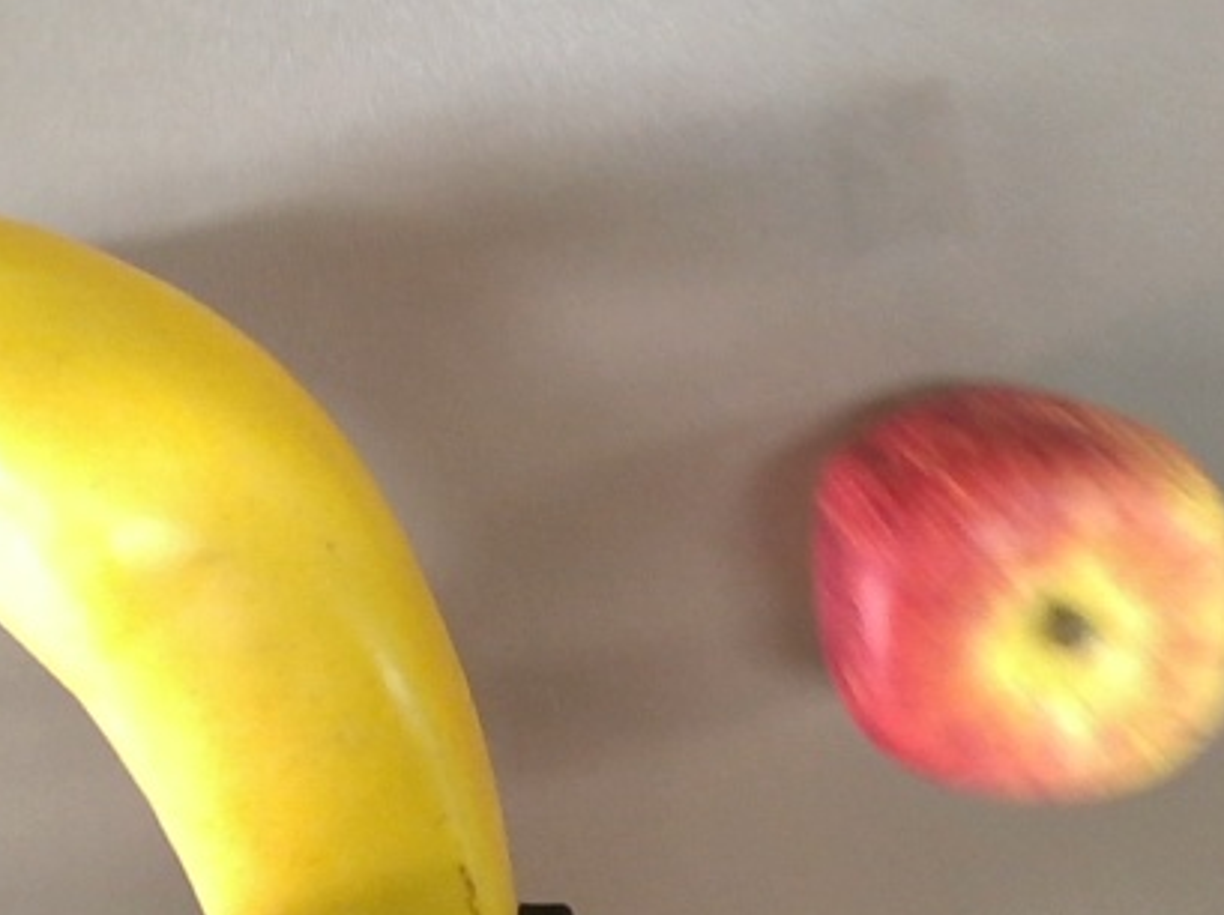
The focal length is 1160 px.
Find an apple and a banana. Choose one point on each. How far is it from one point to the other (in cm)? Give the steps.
Apple: pixel (1030, 566), depth ≈ 17.8 cm
Banana: pixel (7, 399), depth ≈ 10.9 cm
Gap in the image plane ≈ 13.1 cm
Depth gap = 17.8 − 10.9 = 6.9 cm
Distance = √(gap in the image plane² + depth gap²) = √(13.1² + 6.9²) = 14.8 cm
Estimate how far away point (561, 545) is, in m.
0.243
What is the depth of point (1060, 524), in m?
0.175
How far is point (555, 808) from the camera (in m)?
0.267
